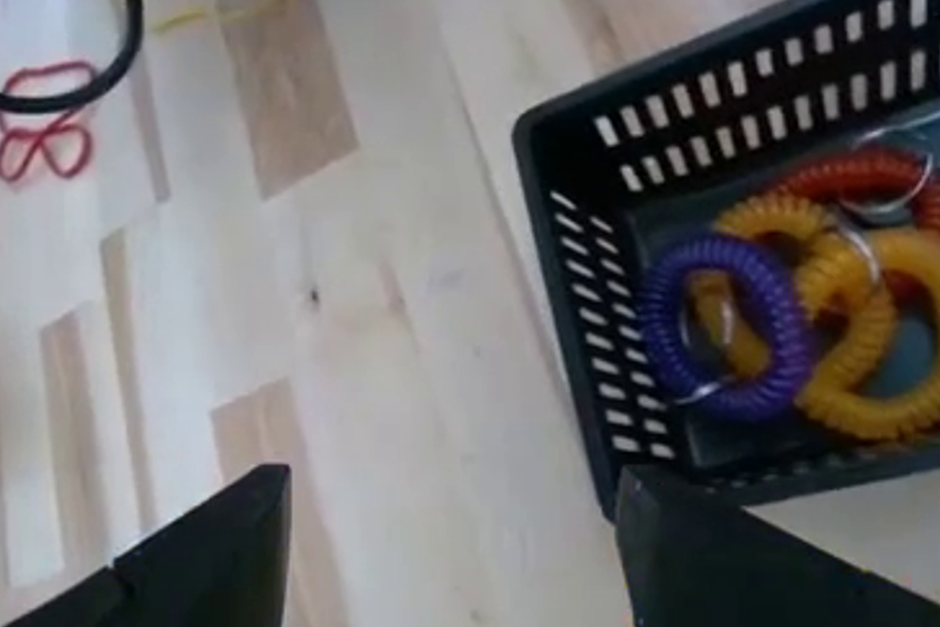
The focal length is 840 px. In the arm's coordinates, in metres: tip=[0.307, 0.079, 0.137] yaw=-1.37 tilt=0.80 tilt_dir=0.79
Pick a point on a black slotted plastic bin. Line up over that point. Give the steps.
Black slotted plastic bin: at (892, 225)
Where the gripper would land: (674, 549)
Offset right in the image: about 0.064 m
Offset up in the image: about 0.081 m
Image right, in the arm's axes = (cos(yaw), sin(yaw)) = (cos(-1.37), sin(-1.37)) = (0.199, -0.980)
Image up, in the arm's axes = (-sin(yaw), cos(yaw)) = (0.980, 0.199)
Move = offset right * image right + offset up * image up = 0.064 * (0.199, -0.980) + 0.081 * (0.980, 0.199) = (0.092, -0.047) m
Goal = tip + move = (0.307, 0.079) + (0.092, -0.047) = (0.399, 0.032) m
Length of the move = sqrt(0.092^2 + (-0.047)^2) = 0.103 m
Lined up already (within 0.02 m)? 0.103 >= 0.02, so no
